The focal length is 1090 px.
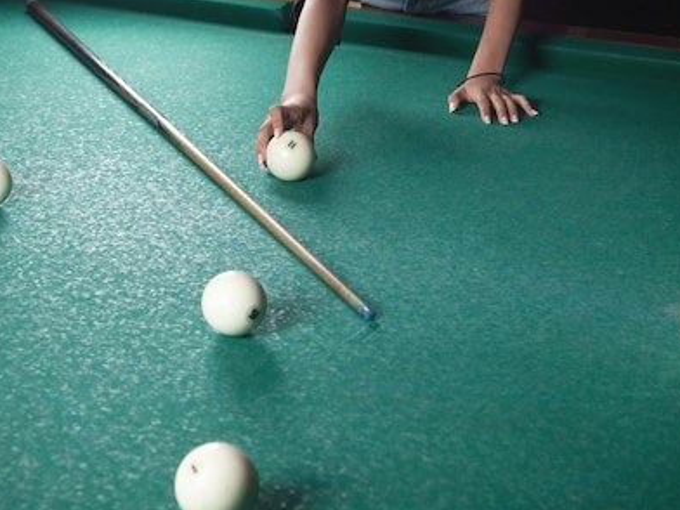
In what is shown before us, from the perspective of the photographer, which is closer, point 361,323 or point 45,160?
point 361,323

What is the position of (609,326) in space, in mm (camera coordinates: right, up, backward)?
(343, -92, -1401)

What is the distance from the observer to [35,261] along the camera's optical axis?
4.93 ft

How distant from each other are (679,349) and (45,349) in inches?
29.9

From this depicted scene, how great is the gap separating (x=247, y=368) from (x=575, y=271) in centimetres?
58

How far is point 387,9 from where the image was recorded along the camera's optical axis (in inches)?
124

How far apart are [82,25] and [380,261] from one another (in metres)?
1.63

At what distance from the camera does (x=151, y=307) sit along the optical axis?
136cm

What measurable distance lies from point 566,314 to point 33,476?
73cm

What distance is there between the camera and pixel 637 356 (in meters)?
1.33

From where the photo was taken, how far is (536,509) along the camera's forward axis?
976 mm

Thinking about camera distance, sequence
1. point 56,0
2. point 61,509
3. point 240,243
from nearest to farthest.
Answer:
1. point 61,509
2. point 240,243
3. point 56,0

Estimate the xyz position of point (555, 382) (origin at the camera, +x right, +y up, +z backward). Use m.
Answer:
(0.24, -0.14, -1.23)

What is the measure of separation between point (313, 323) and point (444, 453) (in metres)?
0.33

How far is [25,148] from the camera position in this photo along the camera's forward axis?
78.5 inches

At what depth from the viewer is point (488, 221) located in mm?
1736

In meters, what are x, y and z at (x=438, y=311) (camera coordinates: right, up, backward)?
(0.12, -0.07, -1.39)

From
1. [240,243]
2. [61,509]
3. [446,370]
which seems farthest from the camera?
[240,243]

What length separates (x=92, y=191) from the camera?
5.85ft

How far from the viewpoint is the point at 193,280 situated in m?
1.45

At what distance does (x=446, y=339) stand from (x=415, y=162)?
74cm

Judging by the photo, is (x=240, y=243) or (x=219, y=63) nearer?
(x=240, y=243)

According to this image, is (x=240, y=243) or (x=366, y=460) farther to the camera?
(x=240, y=243)
